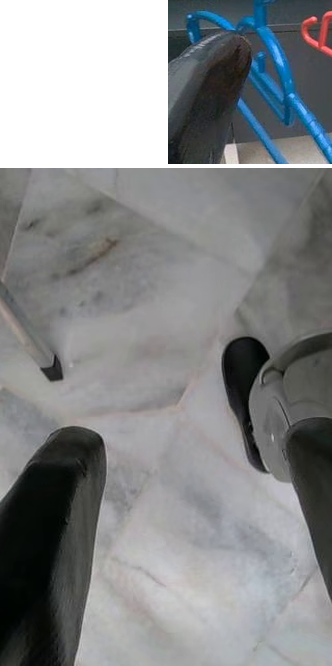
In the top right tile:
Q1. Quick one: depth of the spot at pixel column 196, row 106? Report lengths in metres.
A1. 0.069 m

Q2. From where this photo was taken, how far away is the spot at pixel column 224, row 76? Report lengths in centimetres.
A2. 8.4 cm

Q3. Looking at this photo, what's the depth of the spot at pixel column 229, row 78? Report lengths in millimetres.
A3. 89 mm

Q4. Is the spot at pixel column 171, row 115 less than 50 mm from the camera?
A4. nope

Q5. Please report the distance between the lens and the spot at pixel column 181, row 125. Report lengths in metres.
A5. 0.064 m

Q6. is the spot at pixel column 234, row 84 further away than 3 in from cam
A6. yep

